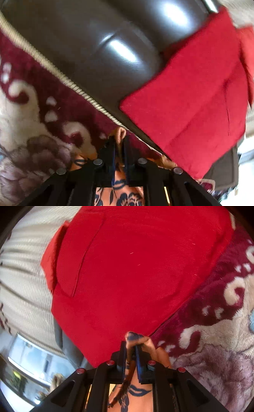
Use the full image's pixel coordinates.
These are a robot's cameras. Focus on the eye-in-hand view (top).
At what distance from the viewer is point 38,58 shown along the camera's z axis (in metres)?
0.154

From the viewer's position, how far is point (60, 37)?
166 mm

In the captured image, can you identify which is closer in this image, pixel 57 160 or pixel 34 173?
pixel 34 173

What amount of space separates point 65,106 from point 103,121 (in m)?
0.077

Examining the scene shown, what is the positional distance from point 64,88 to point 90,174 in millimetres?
158

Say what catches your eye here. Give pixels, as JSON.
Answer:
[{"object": "orange floral garment", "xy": [127, 201]}, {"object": "patterned blanket", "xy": [12, 101]}]

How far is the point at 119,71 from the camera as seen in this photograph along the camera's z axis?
204mm

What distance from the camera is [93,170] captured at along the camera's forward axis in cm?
6.6

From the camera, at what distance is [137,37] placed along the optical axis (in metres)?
0.208

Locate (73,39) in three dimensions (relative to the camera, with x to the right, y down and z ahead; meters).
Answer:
(-0.095, -0.118, 0.175)

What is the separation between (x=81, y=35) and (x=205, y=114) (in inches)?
16.41

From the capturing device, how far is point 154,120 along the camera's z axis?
0.271m

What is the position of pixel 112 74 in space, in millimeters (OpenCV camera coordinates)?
(-25, -51, 203)

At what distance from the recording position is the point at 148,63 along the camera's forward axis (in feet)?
0.702

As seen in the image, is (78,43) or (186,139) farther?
(186,139)

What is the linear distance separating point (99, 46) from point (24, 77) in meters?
0.141

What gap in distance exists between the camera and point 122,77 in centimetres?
20.9

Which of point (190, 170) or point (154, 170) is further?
point (190, 170)
